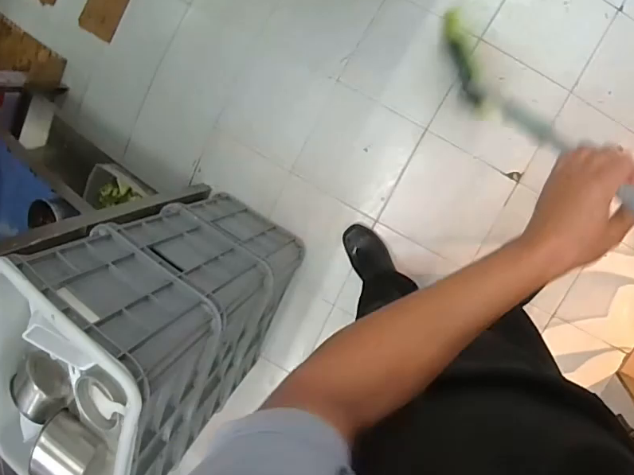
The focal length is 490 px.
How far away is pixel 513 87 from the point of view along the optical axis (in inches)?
48.80

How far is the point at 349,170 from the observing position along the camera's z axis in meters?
1.446

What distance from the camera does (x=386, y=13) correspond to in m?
1.313

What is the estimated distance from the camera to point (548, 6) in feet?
3.852

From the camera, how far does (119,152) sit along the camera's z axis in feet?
5.549

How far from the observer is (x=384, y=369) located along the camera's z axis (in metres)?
0.412

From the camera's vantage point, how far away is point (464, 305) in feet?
1.379

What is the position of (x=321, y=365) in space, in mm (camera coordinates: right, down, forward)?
(0, 110, 424)

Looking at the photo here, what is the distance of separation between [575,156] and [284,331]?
125.6 centimetres

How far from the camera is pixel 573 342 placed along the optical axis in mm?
1400

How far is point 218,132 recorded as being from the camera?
1567 mm

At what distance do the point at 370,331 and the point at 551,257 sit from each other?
7.00 inches

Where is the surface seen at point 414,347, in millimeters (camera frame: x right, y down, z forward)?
(82, 96, 417)

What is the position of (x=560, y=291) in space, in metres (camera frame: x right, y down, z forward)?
(0.731, 0.172, 1.358)
